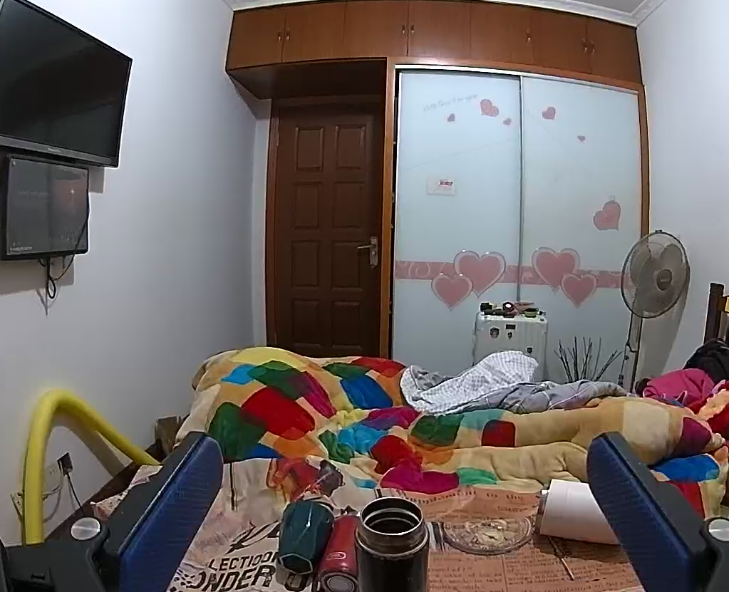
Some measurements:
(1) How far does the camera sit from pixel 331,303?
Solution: It's about 311.2 cm away.
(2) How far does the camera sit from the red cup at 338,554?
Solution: It's about 45.3 cm away.
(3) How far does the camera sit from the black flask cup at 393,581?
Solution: It's about 30.3 cm away.
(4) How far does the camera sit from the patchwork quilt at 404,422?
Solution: It's about 109.0 cm away.
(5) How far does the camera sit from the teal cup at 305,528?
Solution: It's about 50.2 cm away.
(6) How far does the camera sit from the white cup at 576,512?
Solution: It's about 48.0 cm away.
